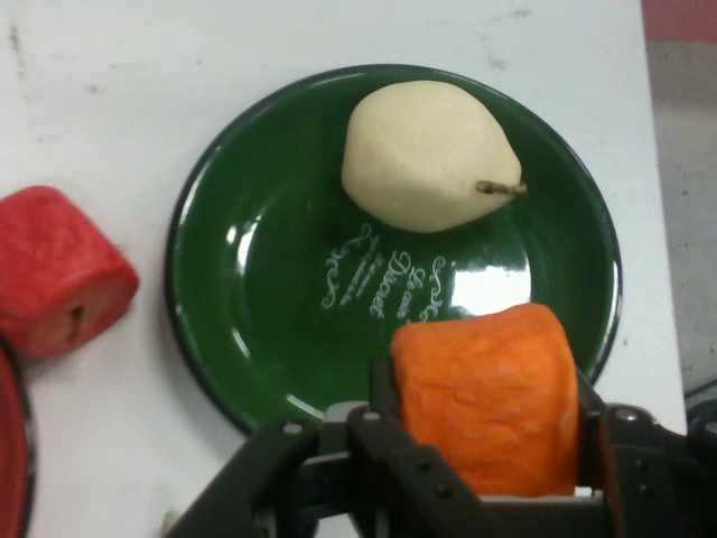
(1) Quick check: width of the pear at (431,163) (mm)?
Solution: 79
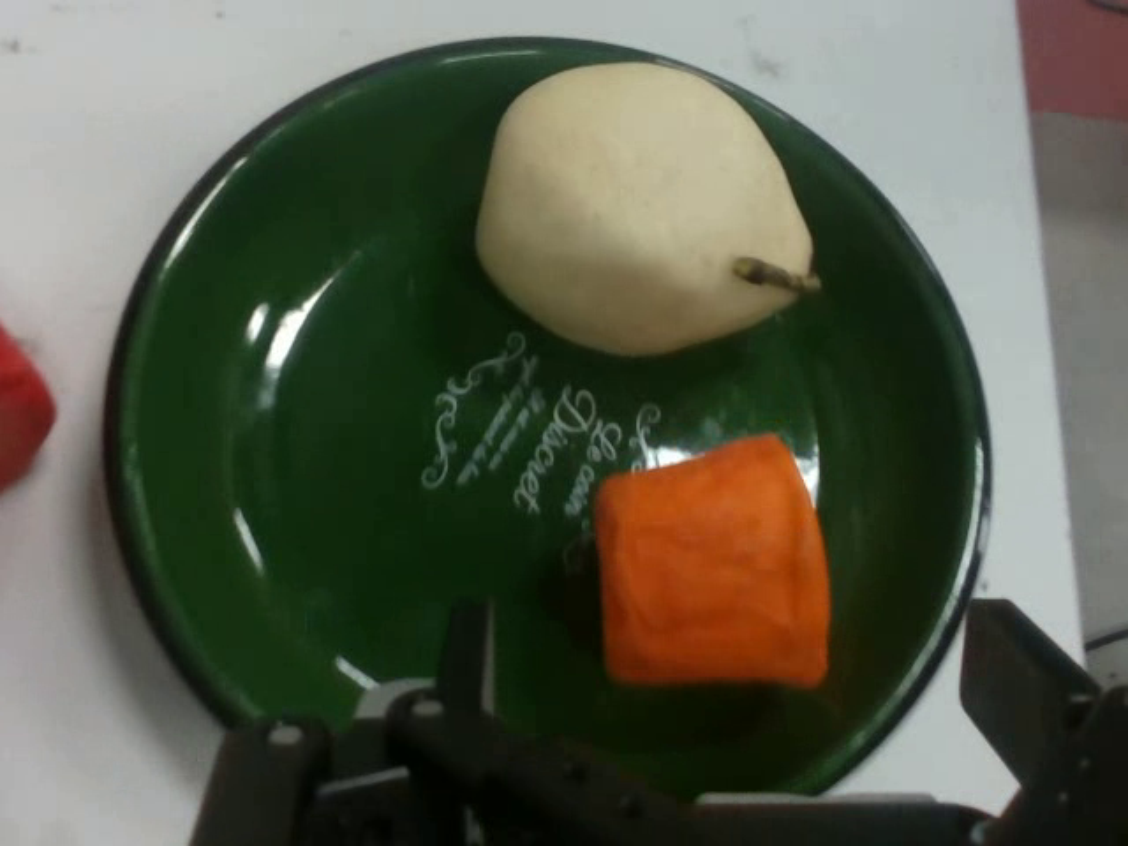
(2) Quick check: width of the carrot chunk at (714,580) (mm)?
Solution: 50
